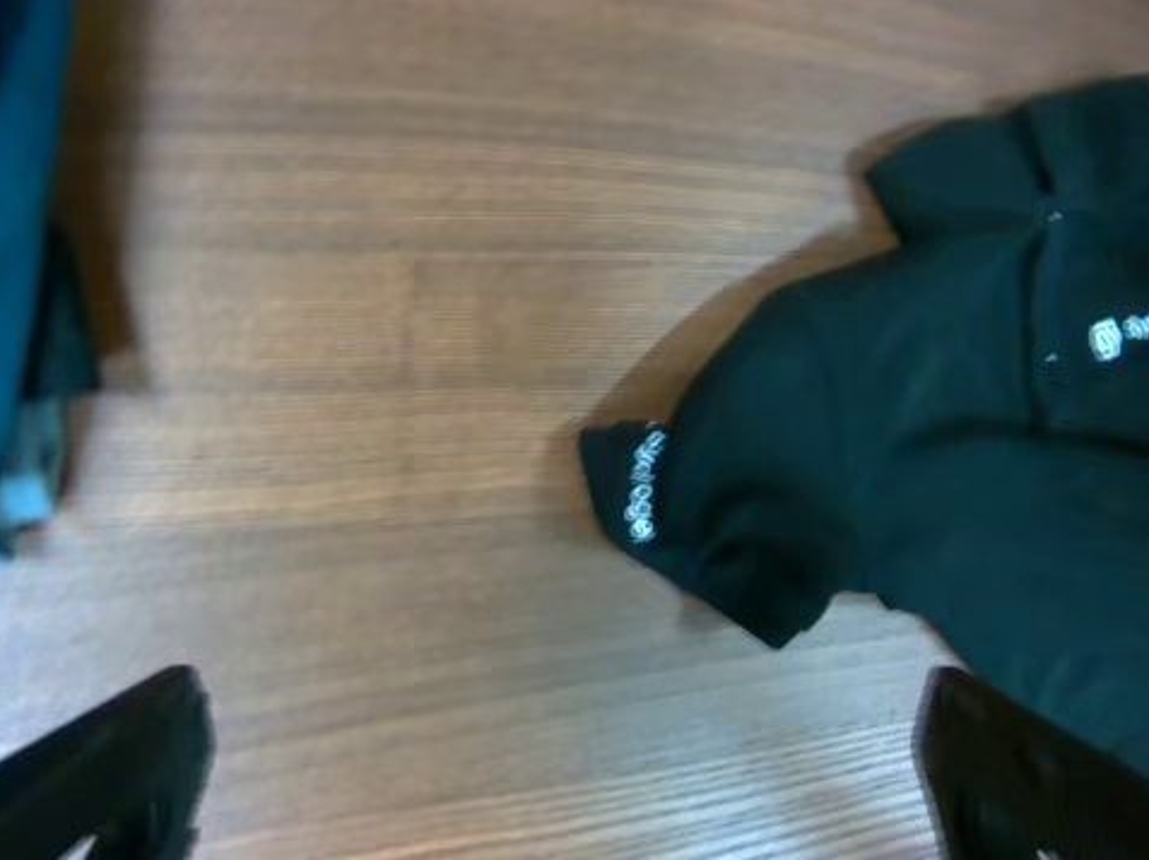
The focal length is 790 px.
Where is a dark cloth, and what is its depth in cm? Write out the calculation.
Pixel: (998, 434)
Edge pixels: (935, 628), (1139, 77)
Size in pixels = √((1139 − 935)² + (628 − 77)²) = 588 px
Physical size ≈ 32.2 cm
Depth = focal length × physical size ÷ size in pixels = 790 × 32.2 ÷ 588 = 43.3 cm
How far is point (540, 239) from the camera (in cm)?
32.4
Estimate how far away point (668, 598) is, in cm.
35.5
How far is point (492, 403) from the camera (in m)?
0.32
